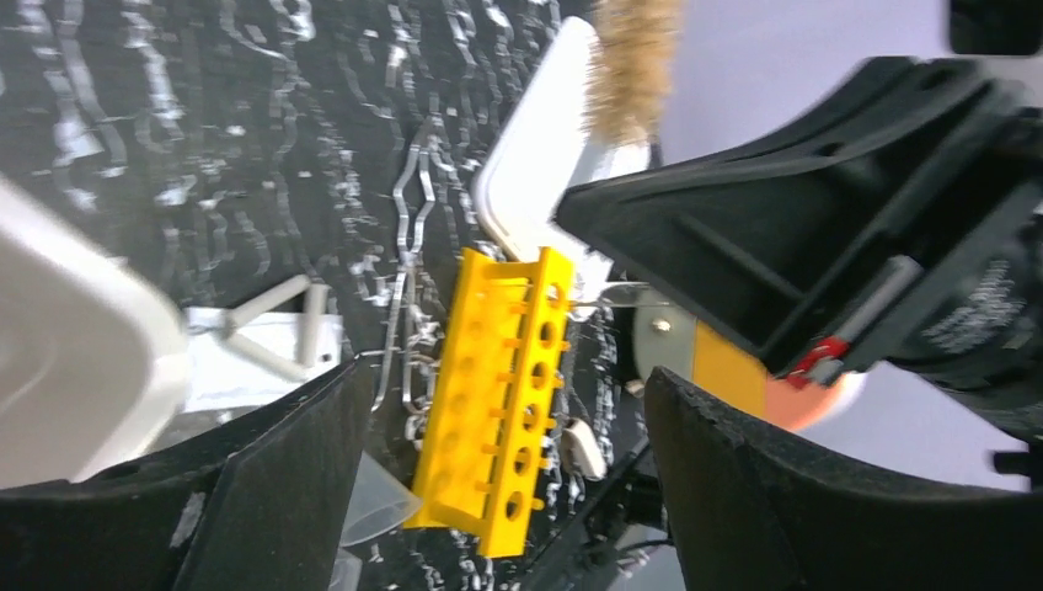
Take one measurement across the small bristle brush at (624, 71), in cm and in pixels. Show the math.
Real size ≈ 2.3 cm
Edges: (590, 68), (669, 75)
Size in the image = √((669 − 590)² + (75 − 68)²) = 79 px
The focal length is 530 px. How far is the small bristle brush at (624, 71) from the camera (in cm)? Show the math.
Distance from the camera = focal length × real size / size in the image = 530 × 2.3 / 79 = 15.4 cm
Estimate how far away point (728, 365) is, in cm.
58.8
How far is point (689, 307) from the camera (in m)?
0.172
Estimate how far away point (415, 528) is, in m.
0.429
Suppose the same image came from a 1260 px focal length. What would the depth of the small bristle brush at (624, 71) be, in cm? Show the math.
Distance from the camera = focal length × real size / size in the image = 1260 × 2.3 / 79 = 36.7 cm
